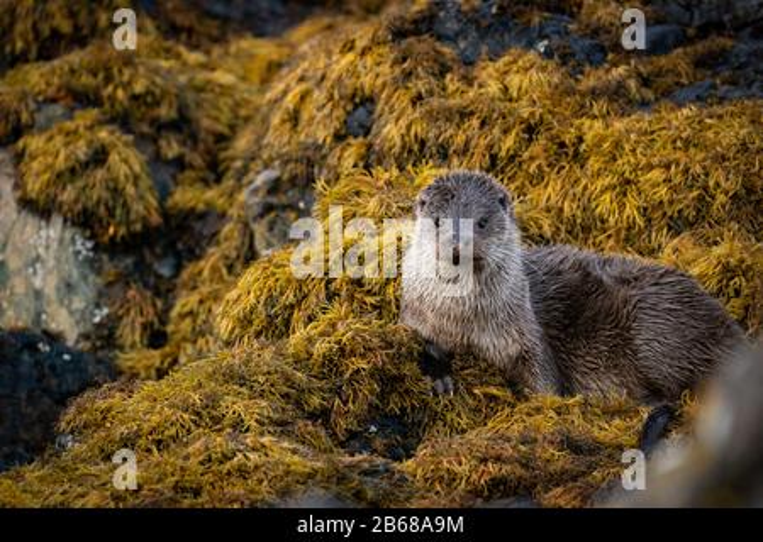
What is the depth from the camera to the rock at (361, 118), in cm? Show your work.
Opposite edges: (365, 100), (365, 135)
Real size across the line of sight ≈ 24.8 cm
Size in pixels = 135 − 100 = 35 px
Focal length ≈ 1140 px
Distance = focal length × real size / size in pixels = 1140 × 24.8 / 35 = 807.8 cm
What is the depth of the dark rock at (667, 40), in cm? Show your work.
Opposite edges: (646, 38), (685, 38)
Real size across the line of sight ≈ 27.6 cm
Size in pixels = 685 − 646 = 39 px
Distance = focal length × real size / size in pixels = 1140 × 27.6 / 39 = 806.8 cm
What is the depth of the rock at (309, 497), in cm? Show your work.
Opposite edges: (274, 505), (353, 504)
Real size across the line of sight ≈ 28.5 cm
Size in pixels = √((353 − 274)² + (505 − 504)²) = 79 px
Distance = focal length × real size / size in pixels = 1140 × 28.5 / 79 = 411.3 cm
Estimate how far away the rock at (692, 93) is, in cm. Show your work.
Opposite edges: (668, 99), (715, 83)
Real size across the line of sight ≈ 33.0 cm
Size in pixels = √((715 − 668)² + (99 − 83)²) = 50 px
Distance = focal length × real size / size in pixels = 1140 × 33.0 / 50 = 752.4 cm
